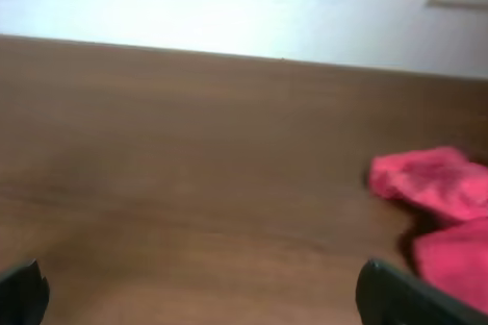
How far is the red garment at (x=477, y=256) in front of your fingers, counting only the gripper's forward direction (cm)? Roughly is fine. 19 cm.
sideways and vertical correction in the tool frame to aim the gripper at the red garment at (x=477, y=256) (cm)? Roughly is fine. 27 cm right, 16 cm down.
